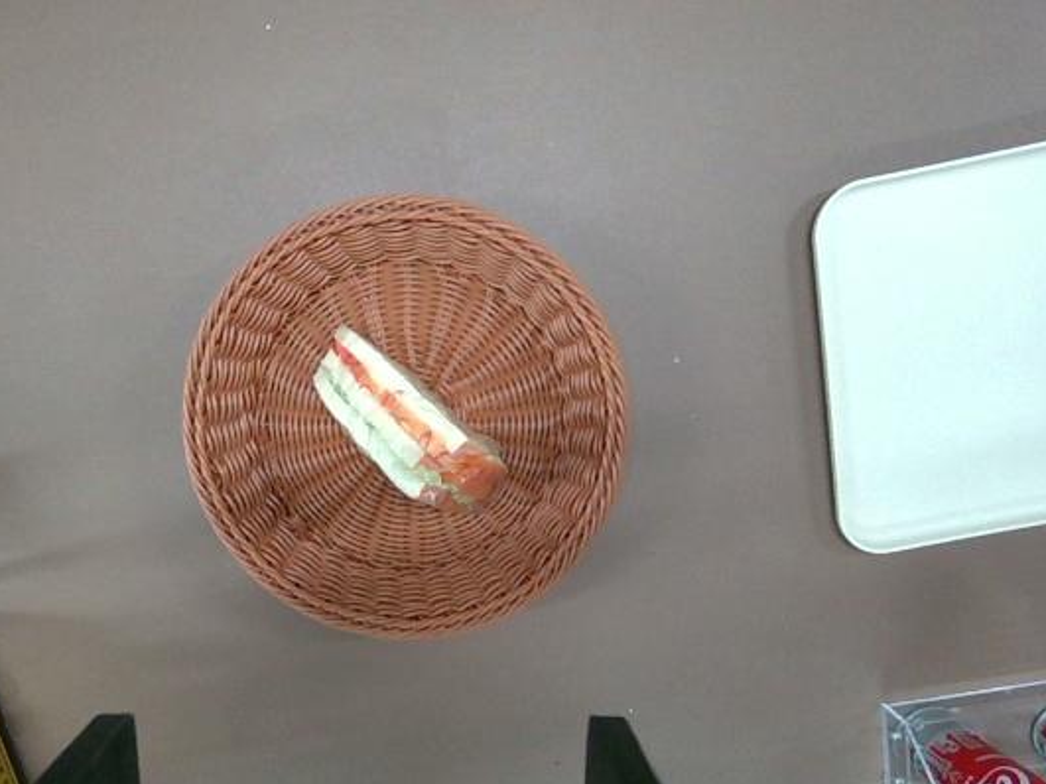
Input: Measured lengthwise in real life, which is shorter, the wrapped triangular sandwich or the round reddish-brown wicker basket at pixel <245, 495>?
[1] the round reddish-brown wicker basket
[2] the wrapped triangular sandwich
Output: [2]
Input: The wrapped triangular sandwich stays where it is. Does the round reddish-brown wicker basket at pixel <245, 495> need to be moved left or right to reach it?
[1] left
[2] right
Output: [2]
